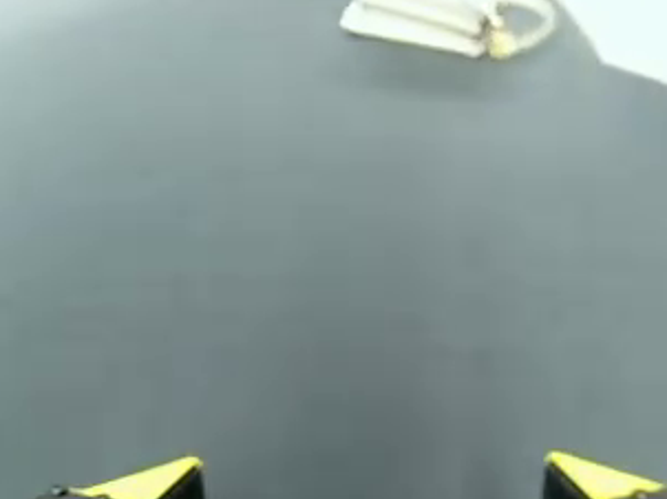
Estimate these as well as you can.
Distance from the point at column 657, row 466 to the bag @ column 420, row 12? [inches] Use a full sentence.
In the real scene, the bag @ column 420, row 12 and the point at column 657, row 466 are separated by 15.9 inches, point to point.
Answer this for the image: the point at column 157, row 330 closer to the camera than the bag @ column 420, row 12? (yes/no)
Yes
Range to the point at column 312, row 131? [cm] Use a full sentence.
Looking through the camera, the point at column 312, row 131 is about 31.3 centimeters away.
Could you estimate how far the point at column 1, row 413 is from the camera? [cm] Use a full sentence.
The point at column 1, row 413 lies at roughly 18.0 centimeters from the camera.
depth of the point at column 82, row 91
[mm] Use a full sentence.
Relative to the camera, the point at column 82, row 91 sits at a depth of 354 millimeters.
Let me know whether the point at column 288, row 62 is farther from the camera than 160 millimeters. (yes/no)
Yes
